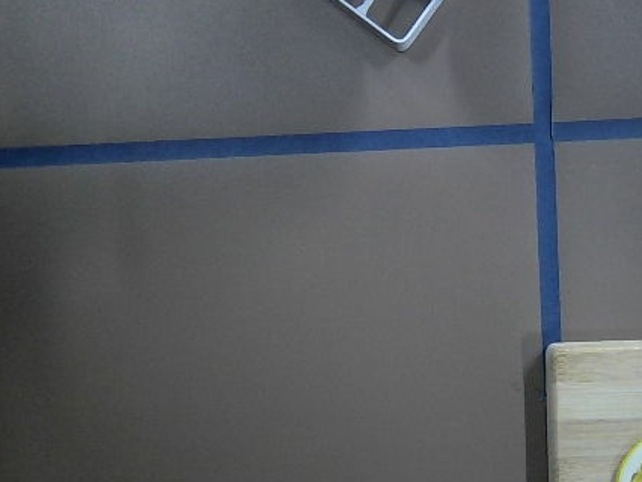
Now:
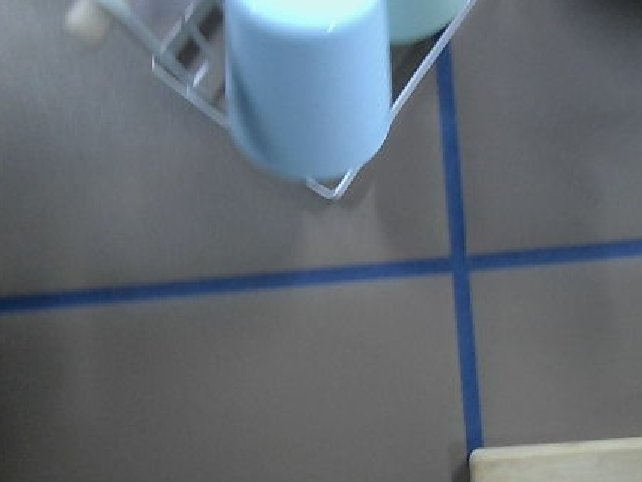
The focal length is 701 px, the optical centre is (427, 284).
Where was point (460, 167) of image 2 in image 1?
[550, 18]
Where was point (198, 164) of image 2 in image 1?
[241, 1]
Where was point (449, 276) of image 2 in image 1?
[531, 146]
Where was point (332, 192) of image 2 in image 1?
[399, 41]
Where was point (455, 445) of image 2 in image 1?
[530, 336]
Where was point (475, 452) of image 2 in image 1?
[553, 345]
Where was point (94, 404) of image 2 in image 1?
[116, 276]
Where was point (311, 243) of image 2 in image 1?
[373, 100]
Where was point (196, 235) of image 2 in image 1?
[238, 85]
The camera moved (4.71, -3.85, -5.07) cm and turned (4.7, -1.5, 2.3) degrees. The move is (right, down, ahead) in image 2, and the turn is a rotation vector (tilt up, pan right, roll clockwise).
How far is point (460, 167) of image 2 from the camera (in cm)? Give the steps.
Match in image 1: (550, 18)
Lens distortion: small
Without the rotation = (550, 18) rotated by (-4.7, 1.5, -2.3) degrees = (556, 76)
Disparity in x = 556 - 460 = 96 px
Pixels from centre = 556 - 427 = 129 px
Depth = (focal length * move right - pixels from centre * move ahead) / disparity = (701 * 4.71 - 129 * (-5.07)) / 96 = (3301.71 - (-654.03)) / 96 = 3955.74 / 96 = 41.2 cm
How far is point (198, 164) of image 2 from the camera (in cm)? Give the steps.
Match in image 1: (241, 1)
Lens distortion: small
Without the rotation = (241, 1) rotated by (-4.7, 1.5, -2.3) degrees = (256, 74)
Disparity in y = 74 - 164 = -90 px
Pixels from centre = 74 - 284 = -210 px
Depth = (focal length * move down - pixels from centre * move ahead) / disparity = (701 * (-3.85) - (-210) * (-5.07)) / (-90) = (-2698.85 - 1064.7) / (-90) = -3763.55 / (-90) = 41.8 cm
